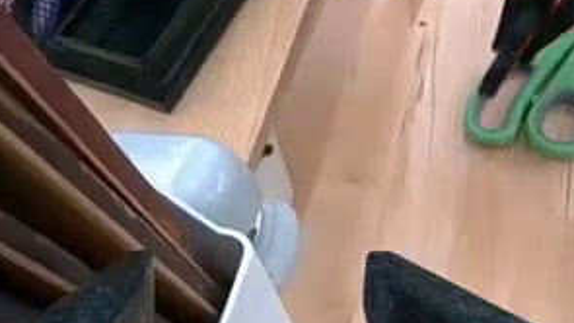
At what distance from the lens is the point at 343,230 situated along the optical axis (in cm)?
38.7

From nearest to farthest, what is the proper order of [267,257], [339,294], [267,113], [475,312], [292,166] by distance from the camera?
[475,312], [267,257], [267,113], [339,294], [292,166]

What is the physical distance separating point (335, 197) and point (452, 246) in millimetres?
75

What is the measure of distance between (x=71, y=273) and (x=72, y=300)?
27mm

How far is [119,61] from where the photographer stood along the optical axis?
10.49 inches

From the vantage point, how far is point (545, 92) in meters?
0.41

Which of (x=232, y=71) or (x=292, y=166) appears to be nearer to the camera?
(x=232, y=71)

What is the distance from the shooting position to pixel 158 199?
135 mm

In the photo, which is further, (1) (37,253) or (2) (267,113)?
(2) (267,113)

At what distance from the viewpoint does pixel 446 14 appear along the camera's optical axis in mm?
460

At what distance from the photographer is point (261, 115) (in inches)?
10.22

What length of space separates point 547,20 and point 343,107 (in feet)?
0.48

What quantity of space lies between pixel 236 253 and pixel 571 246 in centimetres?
25.3

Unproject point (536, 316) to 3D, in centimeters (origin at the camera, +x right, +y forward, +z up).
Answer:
(12.7, 34.1, -8.0)

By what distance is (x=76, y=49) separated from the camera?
10.85 inches

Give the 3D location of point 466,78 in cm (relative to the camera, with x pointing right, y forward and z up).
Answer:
(11.4, 42.9, 5.4)

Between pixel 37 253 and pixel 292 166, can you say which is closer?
pixel 37 253

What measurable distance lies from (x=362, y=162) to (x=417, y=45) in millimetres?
99

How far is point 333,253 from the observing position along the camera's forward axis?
1.248 feet

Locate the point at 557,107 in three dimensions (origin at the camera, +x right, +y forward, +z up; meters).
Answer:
(0.162, 0.405, 0.032)

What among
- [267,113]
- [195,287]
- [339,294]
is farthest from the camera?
[339,294]

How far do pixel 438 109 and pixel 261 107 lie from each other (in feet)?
0.63

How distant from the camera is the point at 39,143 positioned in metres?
0.09
